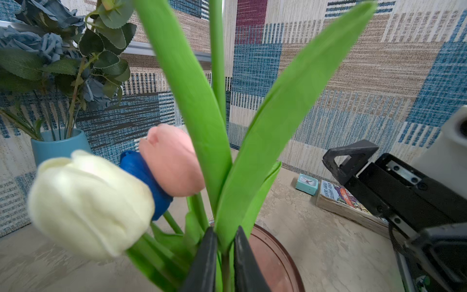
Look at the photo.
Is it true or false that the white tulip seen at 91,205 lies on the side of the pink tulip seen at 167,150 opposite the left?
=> False
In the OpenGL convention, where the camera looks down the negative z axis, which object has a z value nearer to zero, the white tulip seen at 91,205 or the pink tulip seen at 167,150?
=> The white tulip
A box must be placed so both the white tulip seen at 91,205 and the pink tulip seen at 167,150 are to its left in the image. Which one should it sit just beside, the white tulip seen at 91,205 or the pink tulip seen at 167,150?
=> The pink tulip
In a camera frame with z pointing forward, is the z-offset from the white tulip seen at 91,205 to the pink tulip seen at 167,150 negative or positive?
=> Positive
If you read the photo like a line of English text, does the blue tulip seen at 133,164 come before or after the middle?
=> Before
